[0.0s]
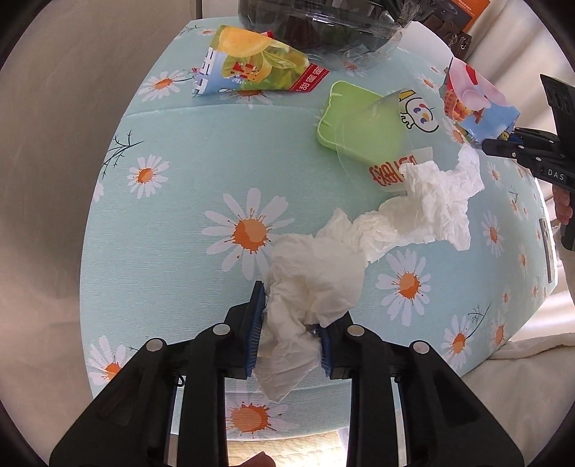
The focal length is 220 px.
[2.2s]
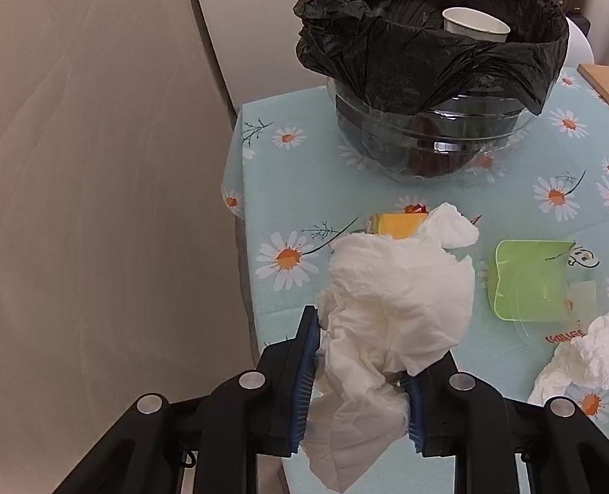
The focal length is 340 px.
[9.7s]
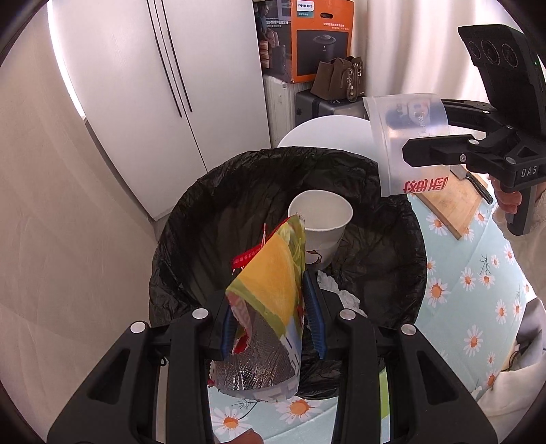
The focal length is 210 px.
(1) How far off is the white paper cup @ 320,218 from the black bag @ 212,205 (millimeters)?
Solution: 127
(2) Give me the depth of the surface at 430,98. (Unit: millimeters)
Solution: 93
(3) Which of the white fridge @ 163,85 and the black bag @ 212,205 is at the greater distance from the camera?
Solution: white fridge
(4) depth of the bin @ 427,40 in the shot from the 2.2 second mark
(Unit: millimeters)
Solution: 177
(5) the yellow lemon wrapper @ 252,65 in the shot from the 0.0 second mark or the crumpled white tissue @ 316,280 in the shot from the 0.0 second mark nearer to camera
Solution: crumpled white tissue
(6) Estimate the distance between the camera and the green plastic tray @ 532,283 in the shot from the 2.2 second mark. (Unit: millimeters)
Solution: 233
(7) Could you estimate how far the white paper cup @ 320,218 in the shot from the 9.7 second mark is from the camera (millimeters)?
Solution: 244
